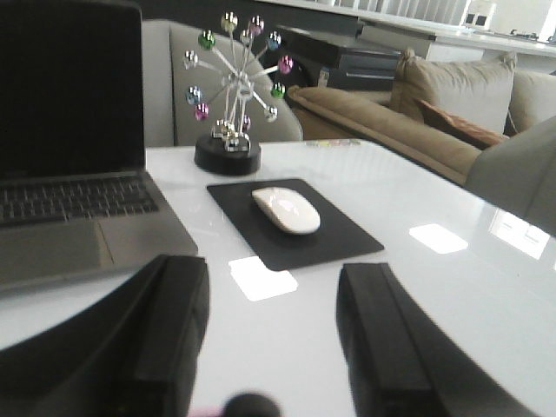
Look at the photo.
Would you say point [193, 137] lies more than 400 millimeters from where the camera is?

Yep

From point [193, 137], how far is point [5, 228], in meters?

0.479 meters

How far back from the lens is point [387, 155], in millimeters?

854 millimeters

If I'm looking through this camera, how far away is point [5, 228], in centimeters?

42.4 centimeters

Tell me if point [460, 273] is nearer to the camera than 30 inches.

Yep

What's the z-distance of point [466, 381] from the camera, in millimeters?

70 millimeters

